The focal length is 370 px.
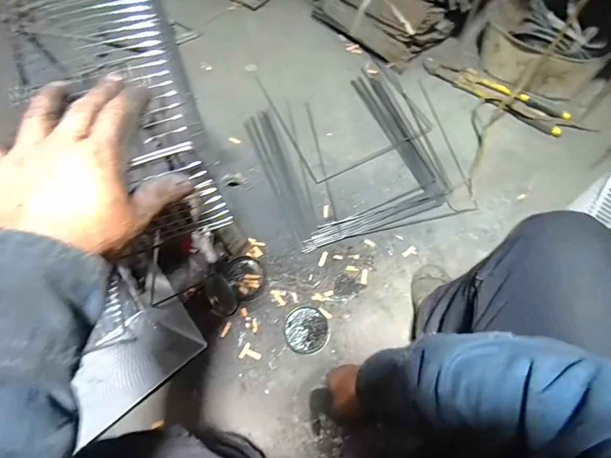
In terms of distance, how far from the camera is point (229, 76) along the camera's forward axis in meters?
1.115

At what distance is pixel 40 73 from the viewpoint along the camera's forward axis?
19.12 inches

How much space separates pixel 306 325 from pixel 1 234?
2.076ft

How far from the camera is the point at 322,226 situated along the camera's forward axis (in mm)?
899

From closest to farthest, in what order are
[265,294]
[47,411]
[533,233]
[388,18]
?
[47,411], [533,233], [265,294], [388,18]

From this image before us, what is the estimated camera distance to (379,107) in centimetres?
103.1

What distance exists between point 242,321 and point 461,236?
0.553 m

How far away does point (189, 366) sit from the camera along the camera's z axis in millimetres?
795

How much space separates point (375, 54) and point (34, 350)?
1.091 m

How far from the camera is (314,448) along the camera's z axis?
28.64 inches

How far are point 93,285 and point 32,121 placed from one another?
0.121 m

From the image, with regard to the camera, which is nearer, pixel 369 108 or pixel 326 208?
pixel 326 208

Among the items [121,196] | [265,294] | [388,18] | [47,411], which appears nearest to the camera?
[47,411]

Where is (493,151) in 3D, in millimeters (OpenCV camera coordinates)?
(486, -201, 924)

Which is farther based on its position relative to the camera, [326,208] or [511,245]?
[326,208]

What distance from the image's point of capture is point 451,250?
2.819 feet

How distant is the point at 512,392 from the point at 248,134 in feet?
2.948

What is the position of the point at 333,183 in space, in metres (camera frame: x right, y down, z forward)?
(0.076, -0.119, 0.956)

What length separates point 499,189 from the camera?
35.31 inches

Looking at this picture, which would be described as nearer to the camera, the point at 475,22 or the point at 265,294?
the point at 265,294

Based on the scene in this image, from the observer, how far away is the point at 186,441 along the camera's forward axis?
15.80 inches

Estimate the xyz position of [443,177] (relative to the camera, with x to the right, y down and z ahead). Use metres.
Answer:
(0.354, -0.133, 0.923)

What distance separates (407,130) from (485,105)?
8.54 inches
